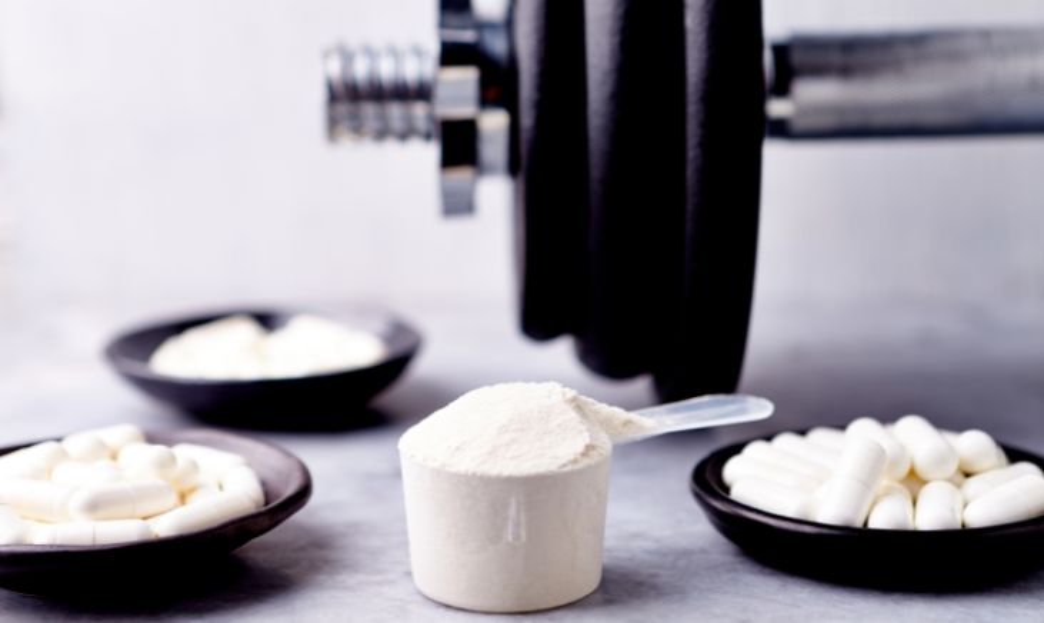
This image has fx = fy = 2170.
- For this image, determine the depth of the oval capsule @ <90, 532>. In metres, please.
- Roughly 0.412 metres.
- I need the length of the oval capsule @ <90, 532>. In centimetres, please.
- Roughly 2.3 centimetres.
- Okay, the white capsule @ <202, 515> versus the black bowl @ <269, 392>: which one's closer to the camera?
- The white capsule.
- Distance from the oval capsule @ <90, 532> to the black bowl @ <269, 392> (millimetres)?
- Roughly 147 millimetres.
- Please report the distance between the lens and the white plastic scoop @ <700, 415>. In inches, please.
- Roughly 17.8 inches.
